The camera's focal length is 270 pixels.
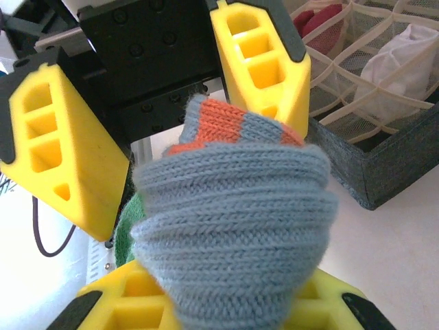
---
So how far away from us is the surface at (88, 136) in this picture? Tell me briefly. Roughly 4.1 in from the viewpoint.
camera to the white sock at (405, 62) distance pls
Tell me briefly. The depth is 10.3 in.
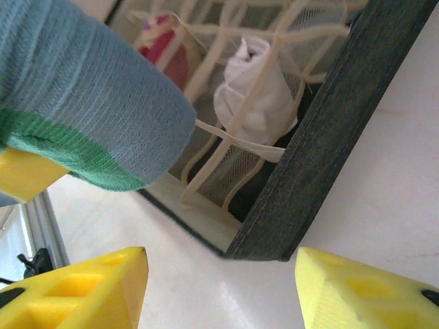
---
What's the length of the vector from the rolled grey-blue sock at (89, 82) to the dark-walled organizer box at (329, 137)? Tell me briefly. My estimate is 5.9 in.
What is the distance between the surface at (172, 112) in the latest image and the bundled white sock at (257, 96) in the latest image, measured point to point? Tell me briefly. It's about 4.9 in.
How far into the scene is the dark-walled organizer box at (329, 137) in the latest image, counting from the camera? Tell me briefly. Roughly 7.1 in.
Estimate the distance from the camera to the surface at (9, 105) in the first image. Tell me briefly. That's 3.8 in.
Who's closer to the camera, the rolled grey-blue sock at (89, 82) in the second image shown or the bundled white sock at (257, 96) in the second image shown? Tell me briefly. The rolled grey-blue sock sits closer.
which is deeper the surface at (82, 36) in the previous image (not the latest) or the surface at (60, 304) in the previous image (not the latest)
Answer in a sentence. My answer is the surface at (60, 304) in the previous image (not the latest).
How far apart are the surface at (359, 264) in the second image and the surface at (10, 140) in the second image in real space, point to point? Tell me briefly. Somewhere around 4.7 in.
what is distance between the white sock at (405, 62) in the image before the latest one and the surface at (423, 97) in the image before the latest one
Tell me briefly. Best guess: 2.3 in.
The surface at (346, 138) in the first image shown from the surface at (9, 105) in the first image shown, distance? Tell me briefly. That's roughly 12.4 in.
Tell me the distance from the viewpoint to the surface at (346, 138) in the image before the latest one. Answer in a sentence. The camera is 12.4 in from the surface at (346, 138) in the image before the latest one.
